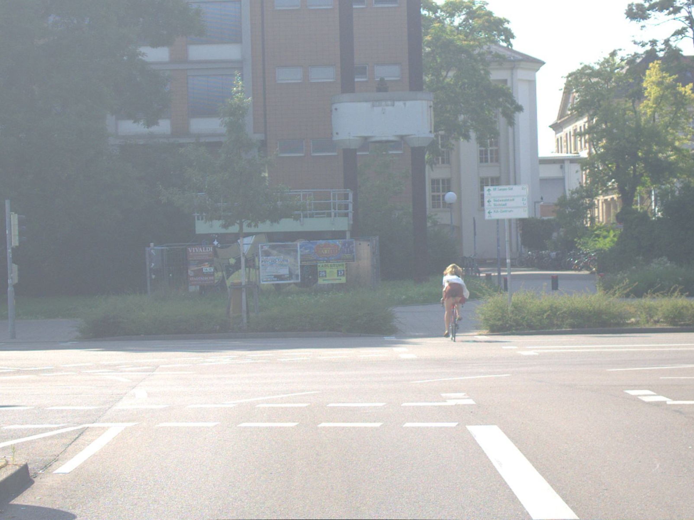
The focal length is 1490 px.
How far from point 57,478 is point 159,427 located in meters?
2.82

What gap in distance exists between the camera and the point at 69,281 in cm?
5922

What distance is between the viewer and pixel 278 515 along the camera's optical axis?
8.34m

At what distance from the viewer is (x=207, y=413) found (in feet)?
45.5

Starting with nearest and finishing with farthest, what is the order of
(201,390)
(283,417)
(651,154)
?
1. (283,417)
2. (201,390)
3. (651,154)

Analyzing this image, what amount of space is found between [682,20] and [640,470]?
58.4 metres

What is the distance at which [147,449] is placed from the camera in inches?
438

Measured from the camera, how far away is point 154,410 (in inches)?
570

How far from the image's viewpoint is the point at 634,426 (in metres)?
12.1

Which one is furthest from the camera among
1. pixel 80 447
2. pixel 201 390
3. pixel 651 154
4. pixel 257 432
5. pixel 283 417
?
pixel 651 154

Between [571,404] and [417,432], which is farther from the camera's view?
[571,404]

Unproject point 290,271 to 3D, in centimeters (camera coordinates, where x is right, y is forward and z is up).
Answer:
(-172, 4498, -36)

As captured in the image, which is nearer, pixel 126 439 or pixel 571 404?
pixel 126 439

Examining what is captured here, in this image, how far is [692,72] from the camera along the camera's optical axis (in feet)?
219

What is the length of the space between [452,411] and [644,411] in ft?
5.57

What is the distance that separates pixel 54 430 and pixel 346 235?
3364cm

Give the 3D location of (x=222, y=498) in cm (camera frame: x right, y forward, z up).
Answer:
(-75, 894, -143)

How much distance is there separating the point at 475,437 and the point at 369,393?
4.41 meters

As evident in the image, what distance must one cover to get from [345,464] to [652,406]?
14.5 ft

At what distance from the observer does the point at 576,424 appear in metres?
12.3

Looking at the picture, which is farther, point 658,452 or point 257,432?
point 257,432

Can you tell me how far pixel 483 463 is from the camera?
403 inches

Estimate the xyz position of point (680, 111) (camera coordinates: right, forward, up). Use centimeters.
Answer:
(1604, 7164, 711)
